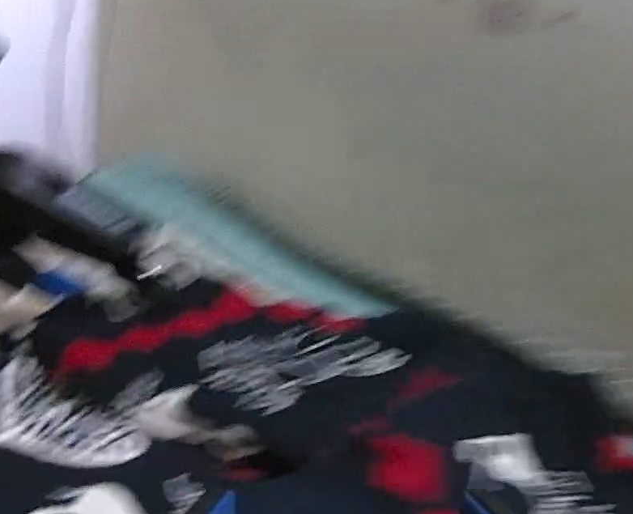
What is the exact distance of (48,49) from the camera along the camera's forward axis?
73.6 centimetres

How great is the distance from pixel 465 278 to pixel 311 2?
0.854 ft

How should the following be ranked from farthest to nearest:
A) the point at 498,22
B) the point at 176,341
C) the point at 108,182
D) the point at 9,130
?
the point at 9,130 → the point at 108,182 → the point at 498,22 → the point at 176,341

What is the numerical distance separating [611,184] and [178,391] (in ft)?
0.918

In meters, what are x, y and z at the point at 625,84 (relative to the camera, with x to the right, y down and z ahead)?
(0.183, -0.111, 0.320)

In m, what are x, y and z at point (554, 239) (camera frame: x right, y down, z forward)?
(0.157, -0.015, 0.378)

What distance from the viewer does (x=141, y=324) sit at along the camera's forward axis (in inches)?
11.35

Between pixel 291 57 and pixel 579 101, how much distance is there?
25.6cm

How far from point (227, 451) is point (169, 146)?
1.675 feet

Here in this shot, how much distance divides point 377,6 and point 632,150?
218mm

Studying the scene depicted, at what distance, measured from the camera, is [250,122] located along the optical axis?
22.14 inches

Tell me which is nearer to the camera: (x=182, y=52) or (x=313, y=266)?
(x=313, y=266)

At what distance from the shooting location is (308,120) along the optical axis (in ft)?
1.675

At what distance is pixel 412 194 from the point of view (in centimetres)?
45.3

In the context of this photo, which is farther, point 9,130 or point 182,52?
point 9,130

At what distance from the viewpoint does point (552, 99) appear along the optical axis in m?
0.356

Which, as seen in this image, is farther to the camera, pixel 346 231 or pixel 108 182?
pixel 108 182

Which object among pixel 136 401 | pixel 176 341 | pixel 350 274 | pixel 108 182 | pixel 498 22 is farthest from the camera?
pixel 108 182

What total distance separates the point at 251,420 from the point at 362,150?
0.965 feet

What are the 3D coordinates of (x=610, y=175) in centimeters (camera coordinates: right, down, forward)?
(18.0, -5.6, 34.1)

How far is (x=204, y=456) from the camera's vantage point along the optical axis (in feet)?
0.711

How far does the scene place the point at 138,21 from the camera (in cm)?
66.1

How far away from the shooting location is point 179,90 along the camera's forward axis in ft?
2.077
